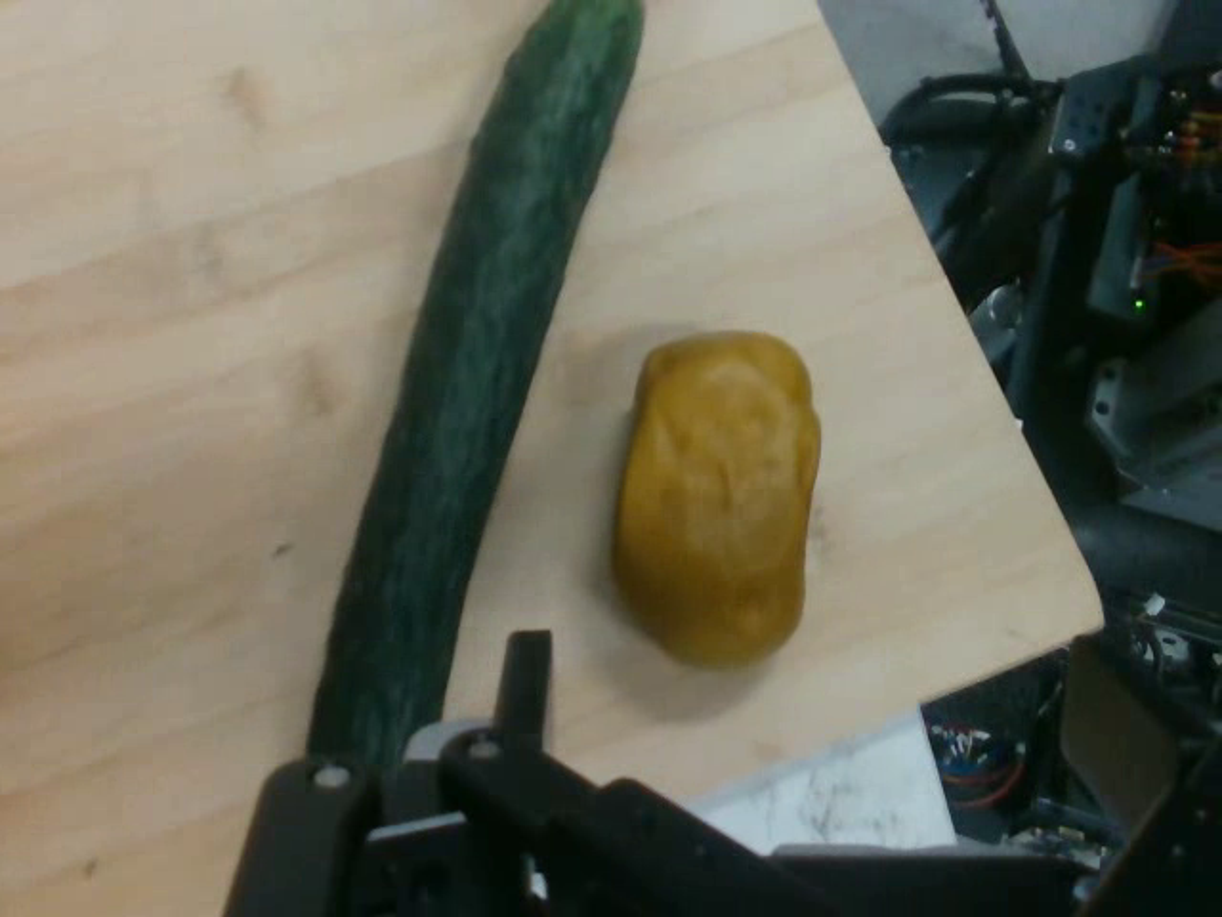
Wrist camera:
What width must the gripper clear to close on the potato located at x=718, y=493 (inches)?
It measures about 2.0 inches.
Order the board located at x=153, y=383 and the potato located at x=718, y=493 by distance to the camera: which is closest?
The potato is nearer the lens.
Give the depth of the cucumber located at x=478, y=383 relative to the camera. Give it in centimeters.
Depth: 31.8 centimeters.
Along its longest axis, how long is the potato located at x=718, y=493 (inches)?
Best guess, 3.6 inches.
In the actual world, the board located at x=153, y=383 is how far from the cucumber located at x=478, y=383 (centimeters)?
About 10.4 centimeters, straight-line.
